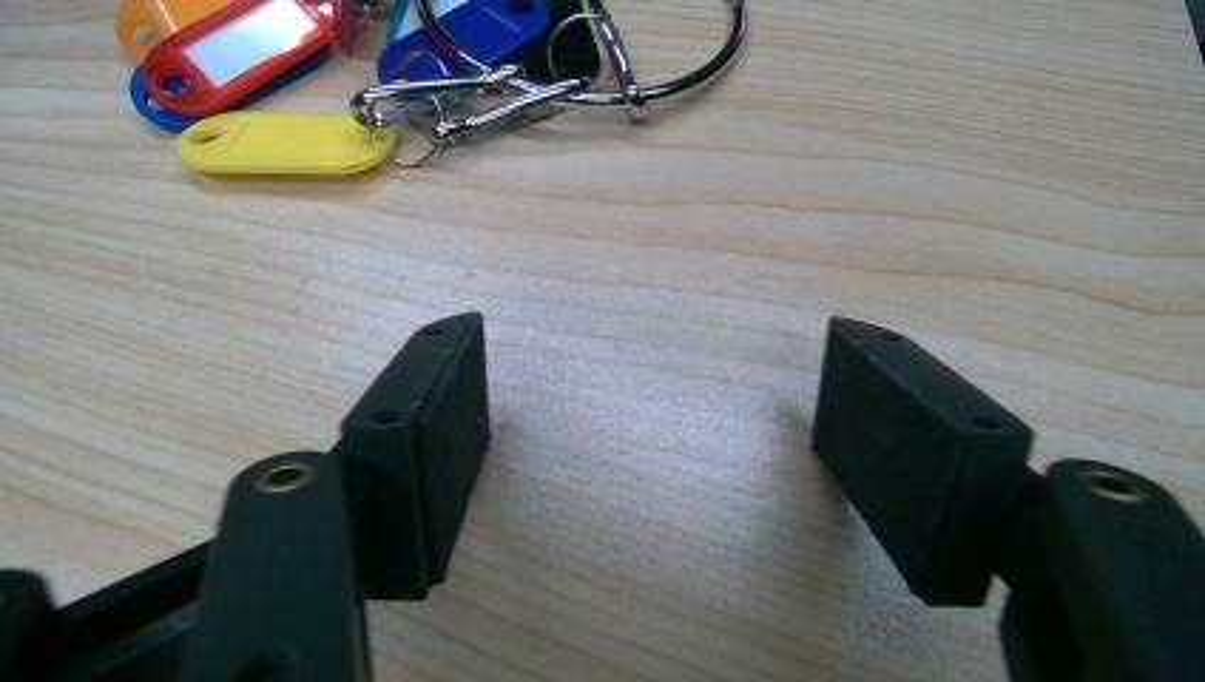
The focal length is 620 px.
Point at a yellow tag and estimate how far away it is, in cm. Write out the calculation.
Position in the image: (245, 143)
Edge pixels: (180, 140), (390, 147)
Size in pixels = sqrt((390 - 180)**2 + (147 - 140)**2) = 210 px
Physical size ~ 4.8 cm
Distance from the camera = focal length * physical size / size in pixels = 620 * 4.8 / 210 = 14.2 cm
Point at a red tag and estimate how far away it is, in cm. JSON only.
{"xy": [231, 49], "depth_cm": 14.4}
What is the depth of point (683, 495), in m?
0.10
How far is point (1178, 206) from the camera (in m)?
0.14
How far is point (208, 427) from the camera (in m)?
0.11
